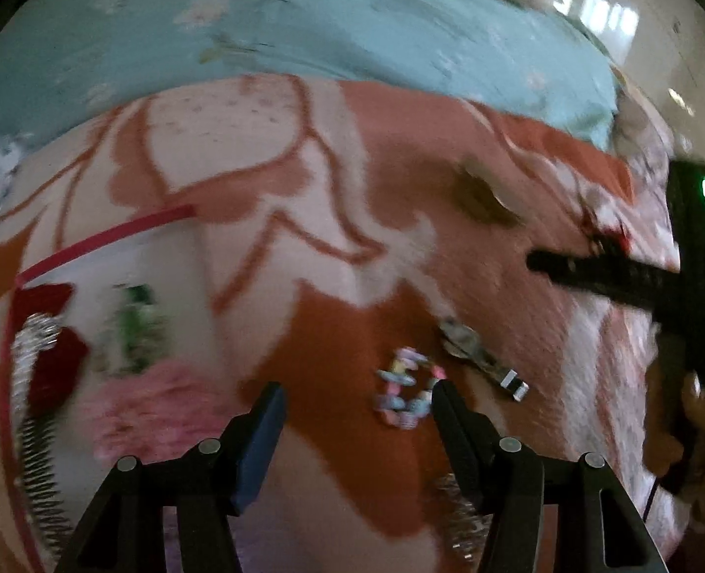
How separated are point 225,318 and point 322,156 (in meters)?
0.17

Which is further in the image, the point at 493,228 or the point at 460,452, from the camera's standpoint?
the point at 493,228

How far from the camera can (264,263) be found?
22.8cm

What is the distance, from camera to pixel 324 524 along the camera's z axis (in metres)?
0.14

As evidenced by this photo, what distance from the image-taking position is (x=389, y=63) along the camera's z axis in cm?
36.6

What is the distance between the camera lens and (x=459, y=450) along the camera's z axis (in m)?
0.08

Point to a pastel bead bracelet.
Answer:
[406, 390]

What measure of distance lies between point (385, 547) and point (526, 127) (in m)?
0.60

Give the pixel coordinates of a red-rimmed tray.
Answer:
(107, 236)

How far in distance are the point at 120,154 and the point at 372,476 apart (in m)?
0.42

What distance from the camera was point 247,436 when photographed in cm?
8.0

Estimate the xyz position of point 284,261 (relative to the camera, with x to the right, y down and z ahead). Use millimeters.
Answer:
(-51, -19, 229)

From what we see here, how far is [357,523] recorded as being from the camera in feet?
0.48

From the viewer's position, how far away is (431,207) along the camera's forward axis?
10.51 inches

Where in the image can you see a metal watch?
(482, 359)

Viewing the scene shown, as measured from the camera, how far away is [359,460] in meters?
0.17

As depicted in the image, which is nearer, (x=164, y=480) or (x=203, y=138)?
(x=164, y=480)

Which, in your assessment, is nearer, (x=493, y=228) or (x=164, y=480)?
(x=164, y=480)

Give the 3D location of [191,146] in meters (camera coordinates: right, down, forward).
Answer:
(-0.182, -0.160, 0.290)

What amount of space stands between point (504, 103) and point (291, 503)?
25.13 inches
